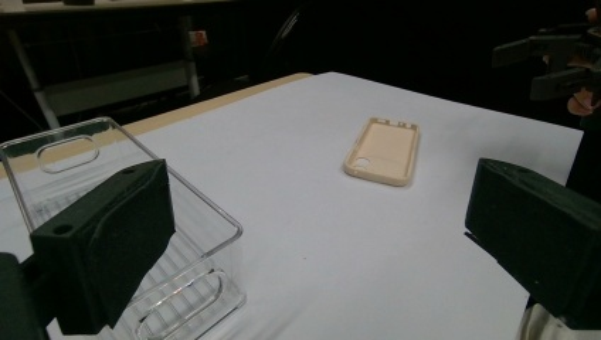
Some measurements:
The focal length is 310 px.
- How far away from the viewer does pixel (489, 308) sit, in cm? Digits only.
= 23.3
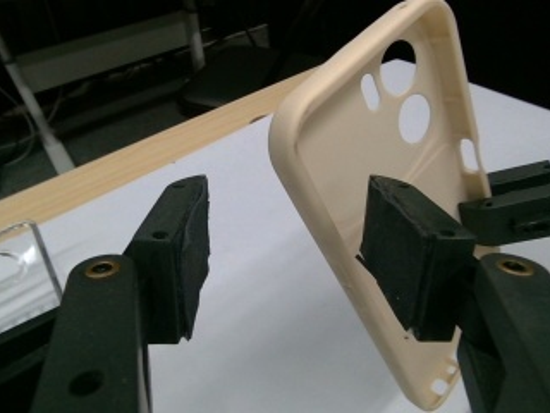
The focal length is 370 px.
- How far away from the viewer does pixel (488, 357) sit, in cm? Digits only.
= 6.8
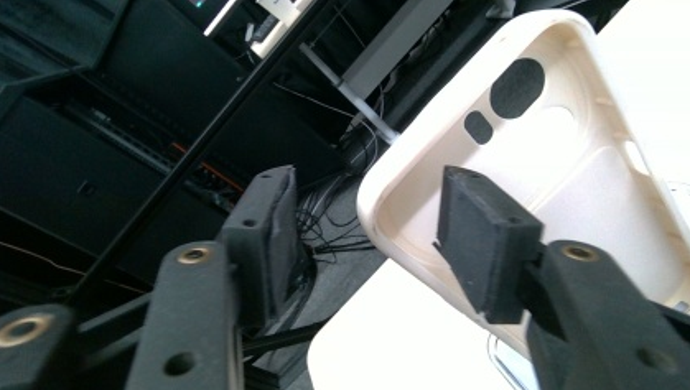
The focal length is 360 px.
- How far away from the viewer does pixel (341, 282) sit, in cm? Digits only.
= 135.8
